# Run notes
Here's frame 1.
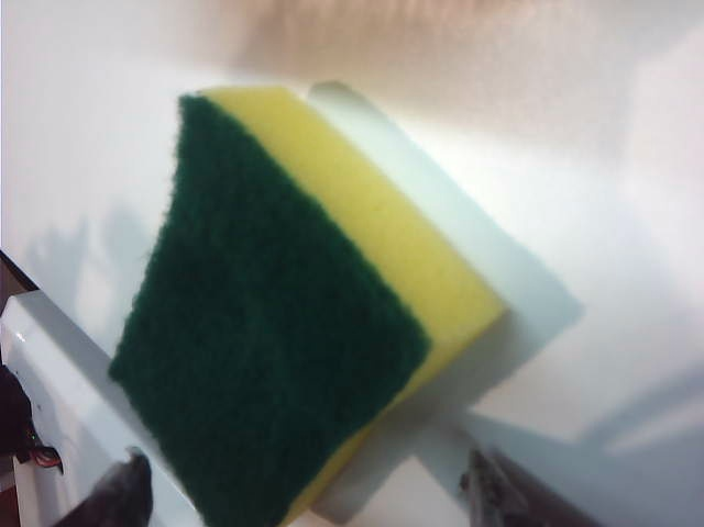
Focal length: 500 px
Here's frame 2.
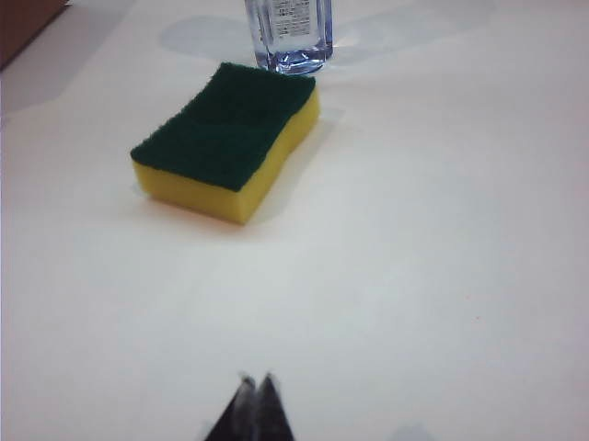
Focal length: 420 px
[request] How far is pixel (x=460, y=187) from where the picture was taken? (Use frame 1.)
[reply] From the lens, pixel (x=460, y=187) is about 10.1 centimeters away.
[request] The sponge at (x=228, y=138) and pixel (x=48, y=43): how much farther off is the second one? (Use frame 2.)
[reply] Seen from the camera, pixel (x=48, y=43) lies further off than the sponge at (x=228, y=138) by about 16.8 centimeters.
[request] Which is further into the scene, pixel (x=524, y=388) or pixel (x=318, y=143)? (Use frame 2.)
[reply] Seen from the camera, of pixel (x=524, y=388) and pixel (x=318, y=143) the further one is pixel (x=318, y=143).
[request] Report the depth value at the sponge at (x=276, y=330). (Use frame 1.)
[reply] The estimated depth of the sponge at (x=276, y=330) from the camera is 10.3 centimeters.
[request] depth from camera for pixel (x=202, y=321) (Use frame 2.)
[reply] Seen from the camera, pixel (x=202, y=321) lies at a depth of 19.2 centimeters.
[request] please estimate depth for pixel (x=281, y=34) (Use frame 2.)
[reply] Pixel (x=281, y=34) sits 29.7 centimeters from the camera.
